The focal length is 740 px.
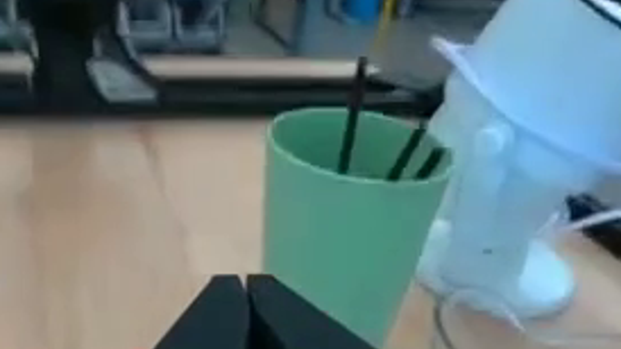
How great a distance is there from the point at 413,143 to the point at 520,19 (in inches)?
3.80

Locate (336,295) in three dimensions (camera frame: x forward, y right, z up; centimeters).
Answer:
(34.7, 1.0, -5.6)

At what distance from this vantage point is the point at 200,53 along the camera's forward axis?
222.5cm

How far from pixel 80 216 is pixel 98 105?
18.0cm

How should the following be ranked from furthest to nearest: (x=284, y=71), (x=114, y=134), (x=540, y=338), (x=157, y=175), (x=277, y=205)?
(x=284, y=71) → (x=114, y=134) → (x=157, y=175) → (x=540, y=338) → (x=277, y=205)

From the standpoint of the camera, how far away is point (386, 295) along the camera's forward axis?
14.00 inches

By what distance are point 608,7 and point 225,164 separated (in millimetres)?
298

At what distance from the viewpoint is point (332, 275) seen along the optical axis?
13.37 inches

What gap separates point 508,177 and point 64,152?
0.337m

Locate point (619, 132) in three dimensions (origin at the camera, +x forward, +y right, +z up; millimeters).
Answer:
(410, 153, 21)

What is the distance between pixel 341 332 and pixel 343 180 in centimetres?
22.5

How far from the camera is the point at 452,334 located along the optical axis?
44.3 cm

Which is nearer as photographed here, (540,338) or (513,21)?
(513,21)

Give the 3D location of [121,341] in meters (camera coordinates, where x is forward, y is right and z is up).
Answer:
(0.378, -0.100, -0.088)

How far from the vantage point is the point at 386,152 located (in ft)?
1.253

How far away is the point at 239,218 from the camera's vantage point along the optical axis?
524 mm

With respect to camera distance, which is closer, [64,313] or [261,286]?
[261,286]

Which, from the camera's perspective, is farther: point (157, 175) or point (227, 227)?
point (157, 175)

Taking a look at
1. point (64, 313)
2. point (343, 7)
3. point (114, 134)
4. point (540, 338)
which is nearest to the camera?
point (64, 313)

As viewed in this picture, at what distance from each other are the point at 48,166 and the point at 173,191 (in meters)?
0.100

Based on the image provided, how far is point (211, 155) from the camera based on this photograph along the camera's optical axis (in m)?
0.616

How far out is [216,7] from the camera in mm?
2188

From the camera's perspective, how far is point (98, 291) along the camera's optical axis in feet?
1.359
